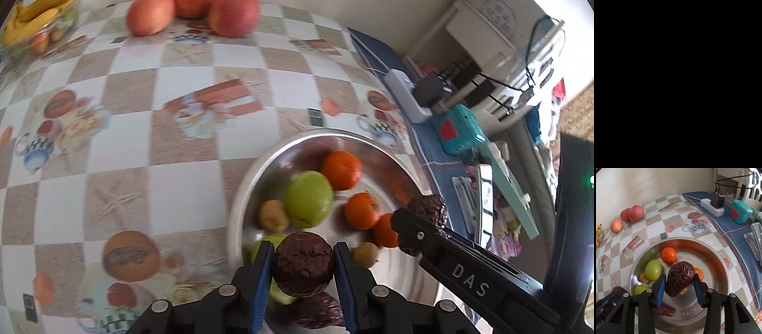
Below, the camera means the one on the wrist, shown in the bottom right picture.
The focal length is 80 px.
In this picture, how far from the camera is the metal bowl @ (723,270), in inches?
Roughly 5.7 inches.
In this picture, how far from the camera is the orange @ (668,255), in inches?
Roughly 6.9 inches.
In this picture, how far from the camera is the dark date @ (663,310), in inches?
Roughly 5.2 inches.
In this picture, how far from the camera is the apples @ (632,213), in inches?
Roughly 10.1 inches.
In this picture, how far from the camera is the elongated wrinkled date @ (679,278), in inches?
Roughly 3.9 inches.
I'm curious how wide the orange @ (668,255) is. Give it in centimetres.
Around 3.9 centimetres across.
